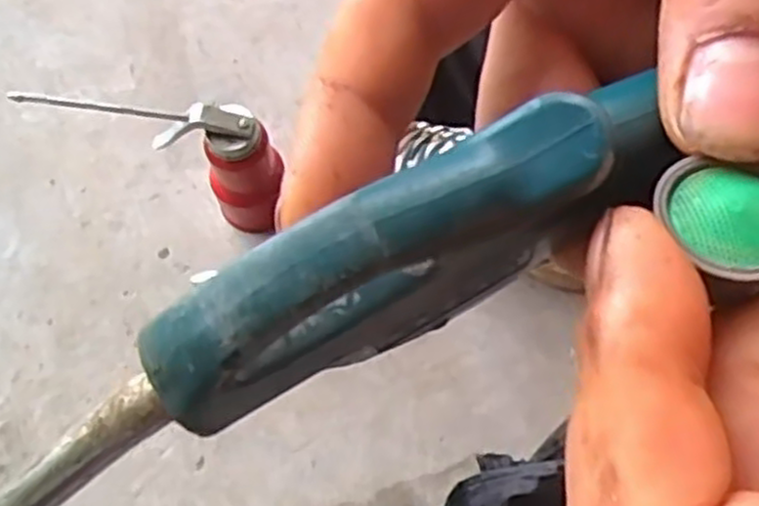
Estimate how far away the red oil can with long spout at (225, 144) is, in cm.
63.0
